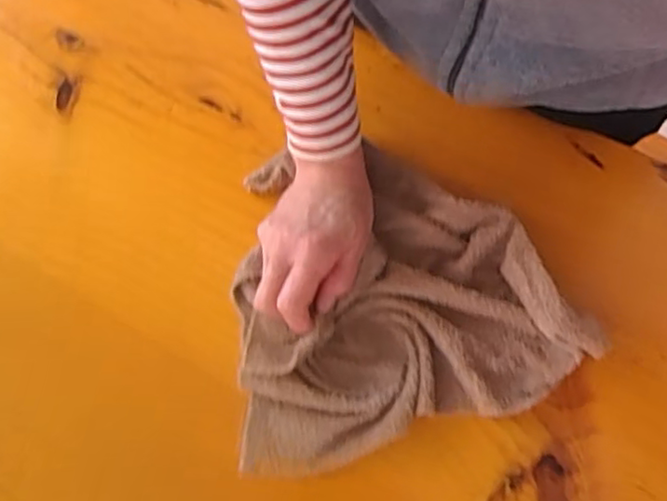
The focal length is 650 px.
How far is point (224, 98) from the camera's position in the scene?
0.592m

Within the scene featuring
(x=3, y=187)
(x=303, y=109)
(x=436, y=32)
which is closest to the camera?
(x=436, y=32)

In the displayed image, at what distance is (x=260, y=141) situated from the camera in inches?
22.46

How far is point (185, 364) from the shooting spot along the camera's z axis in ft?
1.654

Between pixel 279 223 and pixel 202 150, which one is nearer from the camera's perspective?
pixel 279 223

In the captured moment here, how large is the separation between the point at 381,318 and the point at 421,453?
4.05 inches

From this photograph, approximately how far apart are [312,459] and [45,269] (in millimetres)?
275

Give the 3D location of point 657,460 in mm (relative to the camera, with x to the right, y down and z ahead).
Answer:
(228, 148, 457)

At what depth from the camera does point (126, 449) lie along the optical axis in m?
0.477

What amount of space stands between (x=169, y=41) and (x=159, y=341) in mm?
294

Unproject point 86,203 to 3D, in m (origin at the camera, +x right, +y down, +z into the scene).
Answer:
(-0.216, -0.041, 0.563)

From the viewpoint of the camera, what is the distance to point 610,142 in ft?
1.834

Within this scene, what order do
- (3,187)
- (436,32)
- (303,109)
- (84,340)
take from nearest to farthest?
1. (436,32)
2. (303,109)
3. (84,340)
4. (3,187)

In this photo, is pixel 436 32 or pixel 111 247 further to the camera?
pixel 111 247

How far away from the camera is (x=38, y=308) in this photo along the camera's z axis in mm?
524

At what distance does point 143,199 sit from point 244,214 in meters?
0.091

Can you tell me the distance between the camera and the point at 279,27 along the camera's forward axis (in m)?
0.424

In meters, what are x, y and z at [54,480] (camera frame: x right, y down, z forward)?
(-0.203, 0.167, 0.467)

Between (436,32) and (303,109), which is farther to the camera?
(303,109)

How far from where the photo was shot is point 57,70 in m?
0.612

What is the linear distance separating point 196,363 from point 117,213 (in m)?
0.154

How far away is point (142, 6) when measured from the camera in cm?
63.9

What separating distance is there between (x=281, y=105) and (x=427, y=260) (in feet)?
0.555
